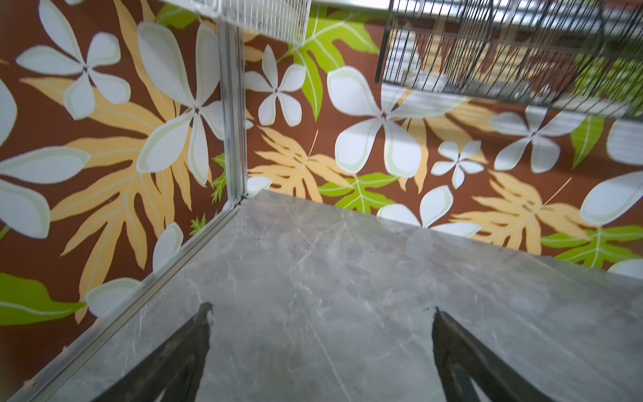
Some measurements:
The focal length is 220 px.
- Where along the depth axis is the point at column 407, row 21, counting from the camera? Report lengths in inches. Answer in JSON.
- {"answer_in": 14.9}
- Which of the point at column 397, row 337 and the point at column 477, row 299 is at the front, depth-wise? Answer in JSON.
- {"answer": "point at column 397, row 337"}
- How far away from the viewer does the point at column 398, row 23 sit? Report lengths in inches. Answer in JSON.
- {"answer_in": 15.1}
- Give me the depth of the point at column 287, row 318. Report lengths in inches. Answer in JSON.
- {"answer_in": 11.9}
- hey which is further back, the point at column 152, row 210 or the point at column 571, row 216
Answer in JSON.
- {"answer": "point at column 571, row 216"}
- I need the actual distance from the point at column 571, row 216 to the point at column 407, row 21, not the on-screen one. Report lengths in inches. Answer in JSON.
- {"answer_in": 19.2}
